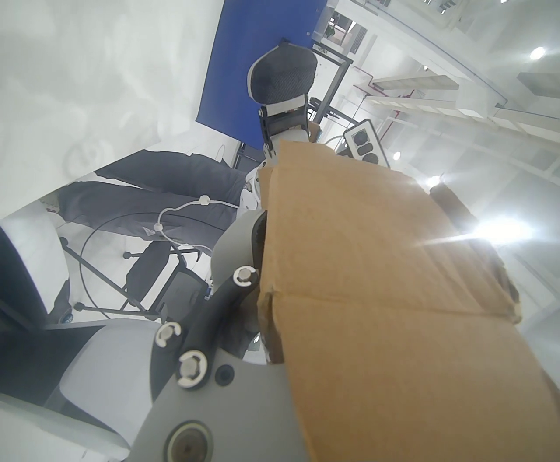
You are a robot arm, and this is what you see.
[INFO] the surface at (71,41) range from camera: 7 in
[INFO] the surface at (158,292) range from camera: 65 in
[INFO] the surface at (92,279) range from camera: 53 in
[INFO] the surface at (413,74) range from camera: 209 in
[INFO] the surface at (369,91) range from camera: 249 in
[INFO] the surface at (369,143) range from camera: 9 in
